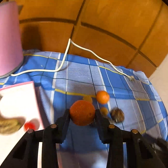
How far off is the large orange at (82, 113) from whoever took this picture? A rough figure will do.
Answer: About 10 cm from the camera.
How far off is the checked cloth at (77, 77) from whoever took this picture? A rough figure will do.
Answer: About 26 cm from the camera.
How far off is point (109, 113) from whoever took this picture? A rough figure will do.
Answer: About 22 cm from the camera.
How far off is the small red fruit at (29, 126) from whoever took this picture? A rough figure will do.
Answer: About 10 cm from the camera.
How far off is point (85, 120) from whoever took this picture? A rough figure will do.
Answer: About 10 cm from the camera.
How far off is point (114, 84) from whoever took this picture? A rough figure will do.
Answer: About 31 cm from the camera.
